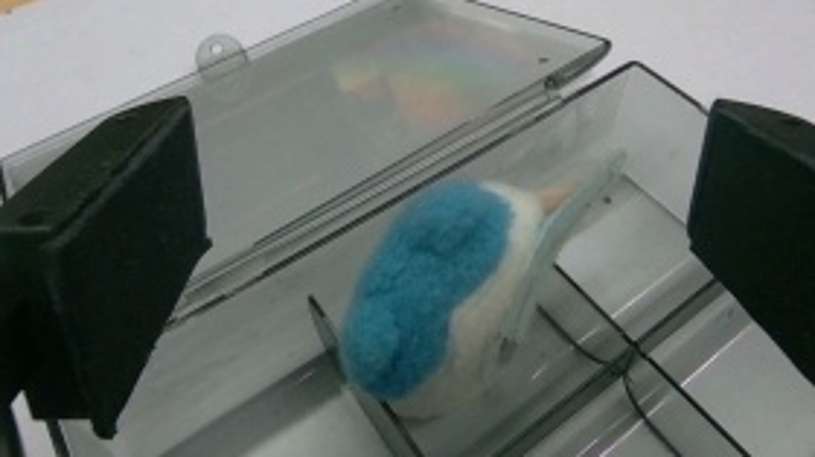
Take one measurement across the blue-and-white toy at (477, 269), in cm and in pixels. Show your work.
Actual span: about 3.9 cm
Edge pixels: (394, 222), (533, 302)
Apparent span = sqrt((533 - 394)^2 + (302 - 222)^2) = 160 px
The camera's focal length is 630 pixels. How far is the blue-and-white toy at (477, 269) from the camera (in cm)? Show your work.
Depth = focal length * actual span / apparent span = 630 * 3.9 / 160 = 15.4 cm
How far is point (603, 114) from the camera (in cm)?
20.4
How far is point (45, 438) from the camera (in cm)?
17.0
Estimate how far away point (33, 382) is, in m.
0.074
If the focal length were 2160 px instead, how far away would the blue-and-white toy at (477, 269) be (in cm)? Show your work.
Depth = focal length * actual span / apparent span = 2160 * 3.9 / 160 = 52.6 cm
